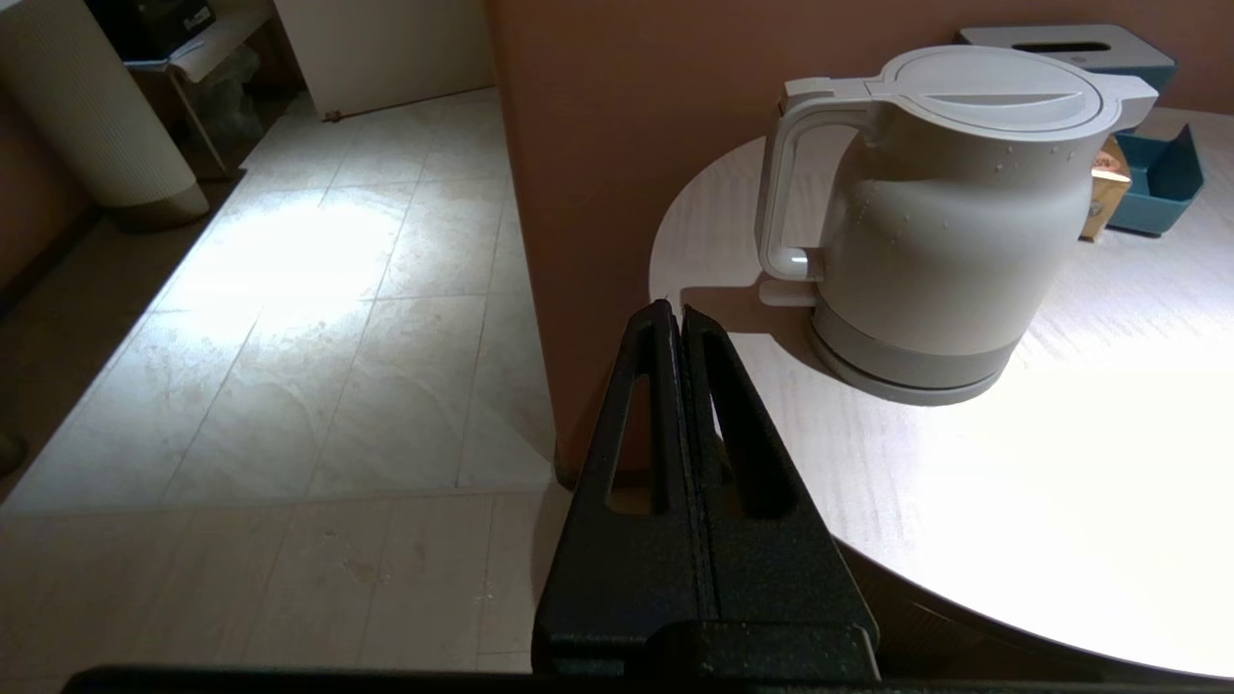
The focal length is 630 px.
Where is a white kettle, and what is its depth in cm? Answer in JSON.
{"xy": [983, 121], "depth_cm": 31.0}
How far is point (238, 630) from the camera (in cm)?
101.6
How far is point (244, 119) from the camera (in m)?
2.127
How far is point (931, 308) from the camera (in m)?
0.364
